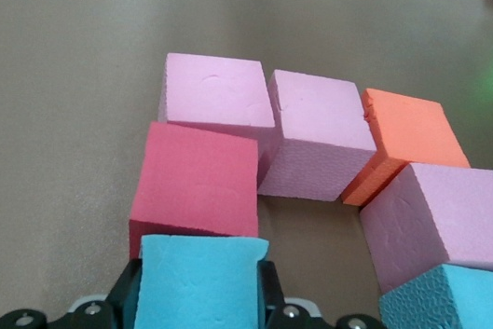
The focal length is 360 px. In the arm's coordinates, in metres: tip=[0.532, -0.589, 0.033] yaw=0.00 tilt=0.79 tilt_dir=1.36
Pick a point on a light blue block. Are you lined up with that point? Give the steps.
Light blue block: at (456, 313)
Where the gripper would land, going straight down: (201, 290)
Gap right in the picture ≈ 0.115 m
Gap up in the picture ≈ -0.010 m
Picture right, in the arm's axes = (cos(yaw), sin(yaw)) = (cos(0.00), sin(0.00)) = (1.000, 0.000)
Picture up, in the arm's axes = (-sin(yaw), cos(yaw)) = (0.000, 1.000)
Move = gap right × picture right + gap up × picture up = 0.115 × (1.000, 0.000) + (-0.010) × (0.000, 1.000) = (0.115, -0.010) m
Goal = tip + move = (0.532, -0.589) + (0.115, -0.010) = (0.647, -0.599) m
Length of the move = √(0.115² + (-0.010)²) = 0.115 m
Lined up (within 0.02 m)? 0.115 ≥ 0.02, so no
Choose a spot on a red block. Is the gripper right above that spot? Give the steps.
Red block: at (197, 185)
Where the gripper would land, going straight down: (201, 290)
Gap right in the picture ≈ -0.006 m
Gap up in the picture ≈ 0.043 m
Picture right, in the arm's axes = (cos(yaw), sin(yaw)) = (cos(0.00), sin(0.00)) = (1.000, 0.000)
Picture up, in the arm's axes = (-sin(yaw), cos(yaw)) = (0.000, 1.000)
Move = gap right × picture right + gap up × picture up = -0.006 × (1.000, 0.000) + 0.043 × (0.000, 1.000) = (-0.006, 0.043) m
Goal = tip + move = (0.532, -0.589) + (-0.006, 0.043) = (0.526, -0.546) m
Length of the move = √((-0.006)² + 0.043²) = 0.043 m
Lined up (within 0.02 m)? 0.043 ≥ 0.02, so no
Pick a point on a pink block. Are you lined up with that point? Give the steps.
Pink block: at (323, 143)
Where the gripper would land, going straight down: (201, 290)
Gap right in the picture ≈ 0.066 m
Gap up in the picture ≈ 0.081 m
Picture right, in the arm's axes = (cos(yaw), sin(yaw)) = (cos(0.00), sin(0.00)) = (1.000, 0.000)
Picture up, in the arm's axes = (-sin(yaw), cos(yaw)) = (0.000, 1.000)
Move = gap right × picture right + gap up × picture up = 0.066 × (1.000, 0.000) + 0.081 × (0.000, 1.000) = (0.066, 0.081) m
Goal = tip + move = (0.532, -0.589) + (0.066, 0.081) = (0.598, -0.508) m
Length of the move = √(0.066² + 0.081²) = 0.104 m
Lined up (within 0.02 m)? 0.104 ≥ 0.02, so no
